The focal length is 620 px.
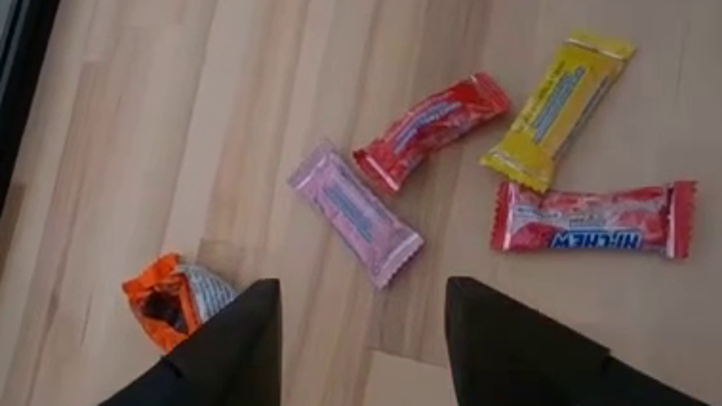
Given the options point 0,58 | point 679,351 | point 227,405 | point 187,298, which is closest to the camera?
point 227,405

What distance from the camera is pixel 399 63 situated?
26.7 cm

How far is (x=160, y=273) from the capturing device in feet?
0.888

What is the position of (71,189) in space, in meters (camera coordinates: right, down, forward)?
(-0.163, -0.007, 0.332)

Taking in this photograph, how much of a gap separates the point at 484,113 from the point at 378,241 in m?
0.064

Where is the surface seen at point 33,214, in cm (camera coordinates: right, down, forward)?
(-19.1, 0.7, 34.1)

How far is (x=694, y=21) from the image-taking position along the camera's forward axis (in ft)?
0.735

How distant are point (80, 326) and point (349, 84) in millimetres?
185

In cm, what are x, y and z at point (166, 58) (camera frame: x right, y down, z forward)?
(-10.5, -7.8, 32.3)

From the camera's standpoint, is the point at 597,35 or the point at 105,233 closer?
the point at 597,35

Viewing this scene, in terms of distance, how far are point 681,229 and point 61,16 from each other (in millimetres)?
355

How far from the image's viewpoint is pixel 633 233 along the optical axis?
8.25 inches

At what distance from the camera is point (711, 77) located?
218 millimetres

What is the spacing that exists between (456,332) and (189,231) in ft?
0.710

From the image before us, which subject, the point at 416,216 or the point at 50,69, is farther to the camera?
the point at 50,69

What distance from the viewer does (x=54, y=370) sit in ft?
1.014

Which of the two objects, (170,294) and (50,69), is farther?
(50,69)

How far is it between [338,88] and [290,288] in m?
0.091

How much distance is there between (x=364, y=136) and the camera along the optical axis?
0.266 meters

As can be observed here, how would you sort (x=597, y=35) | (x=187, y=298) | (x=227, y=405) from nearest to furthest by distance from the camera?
(x=227, y=405)
(x=597, y=35)
(x=187, y=298)

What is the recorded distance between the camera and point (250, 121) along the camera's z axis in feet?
0.957

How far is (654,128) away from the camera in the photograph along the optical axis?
8.73 inches

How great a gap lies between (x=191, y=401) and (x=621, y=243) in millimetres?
180
